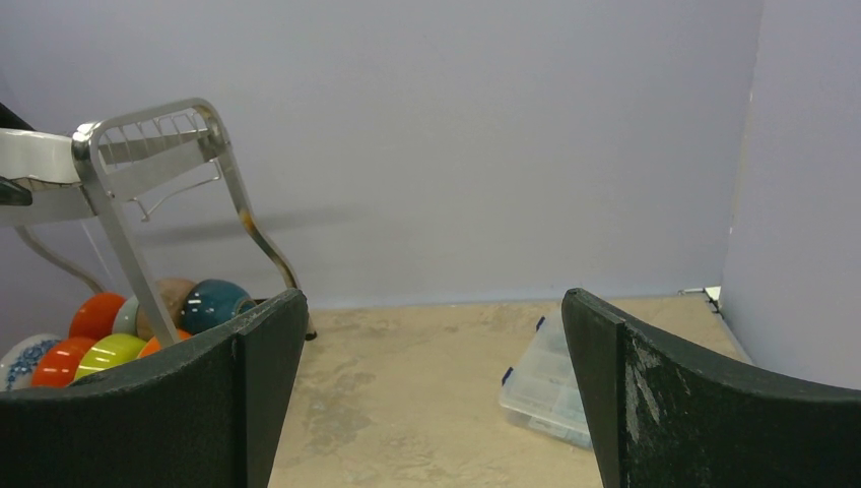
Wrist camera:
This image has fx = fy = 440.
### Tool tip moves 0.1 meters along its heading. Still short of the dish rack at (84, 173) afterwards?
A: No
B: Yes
B

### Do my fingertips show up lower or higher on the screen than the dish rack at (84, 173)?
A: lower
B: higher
A

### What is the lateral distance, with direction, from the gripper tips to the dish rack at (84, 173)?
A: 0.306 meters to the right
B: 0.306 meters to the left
B

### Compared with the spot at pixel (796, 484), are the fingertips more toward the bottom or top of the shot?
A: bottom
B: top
B

